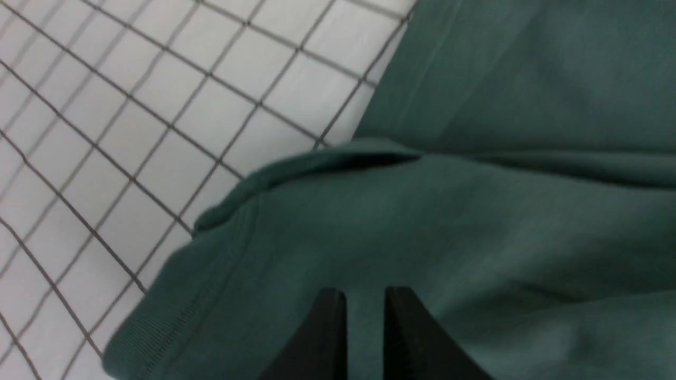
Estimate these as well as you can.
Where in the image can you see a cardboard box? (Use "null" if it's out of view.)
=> null
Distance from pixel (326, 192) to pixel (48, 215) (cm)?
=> 21.3 cm
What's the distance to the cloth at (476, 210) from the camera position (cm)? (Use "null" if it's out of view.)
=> 18.1 cm
